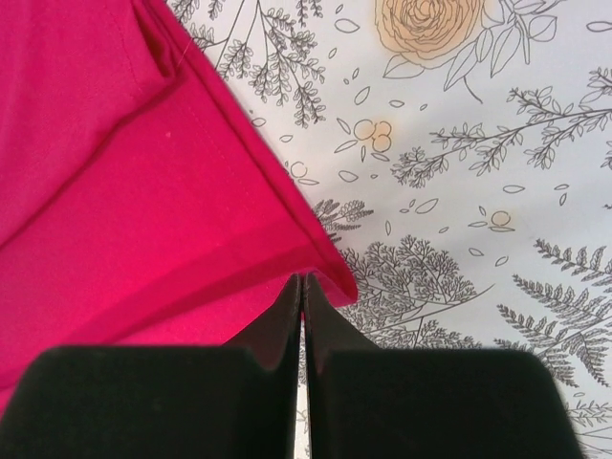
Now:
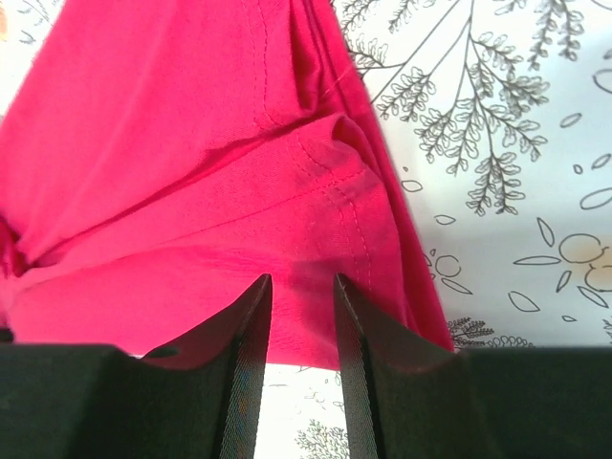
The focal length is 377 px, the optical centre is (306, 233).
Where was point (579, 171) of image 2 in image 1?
[347, 82]
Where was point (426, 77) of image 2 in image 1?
[244, 45]
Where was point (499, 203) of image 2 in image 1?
[313, 116]
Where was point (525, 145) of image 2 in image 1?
[315, 75]
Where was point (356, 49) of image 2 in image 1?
[192, 35]
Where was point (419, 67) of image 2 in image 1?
[237, 39]
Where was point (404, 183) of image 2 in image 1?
[254, 121]
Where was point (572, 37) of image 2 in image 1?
[316, 4]
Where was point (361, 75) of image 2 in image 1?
[202, 52]
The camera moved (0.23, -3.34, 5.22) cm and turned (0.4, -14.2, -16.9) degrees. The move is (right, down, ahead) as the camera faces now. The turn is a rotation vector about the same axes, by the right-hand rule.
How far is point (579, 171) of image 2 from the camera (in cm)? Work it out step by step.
In image 1: (347, 82)
Lens distortion: small
Without the rotation = (347, 82) rotated by (-0.4, 14.2, 16.9) degrees = (491, 108)
Shift in x = 491 − 579 = -88 px
Pixels from centre = 491 − 306 = 185 px
Depth = (focal length × move right − pixels from centre × move ahead) / shift = (377 × 0.23 − 185 × 5.22) / (-88) = (86.71 − 965.7) / (-88) = -878.99 / (-88) = 10.0 cm
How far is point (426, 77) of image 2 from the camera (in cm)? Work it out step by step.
In image 1: (244, 45)
Lens distortion: small
Without the rotation = (244, 45) rotated by (-0.4, 14.2, 16.9) degrees = (394, 51)
Shift in x = 394 − 426 = -32 px
Pixels from centre = 394 − 306 = 88 px
Depth = (focal length × move right − pixels from centre × move ahead) / shift = (377 × 0.23 − 88 × 5.22) / (-32) = (86.71 − 459.36) / (-32) = -372.65 / (-32) = 11.6 cm
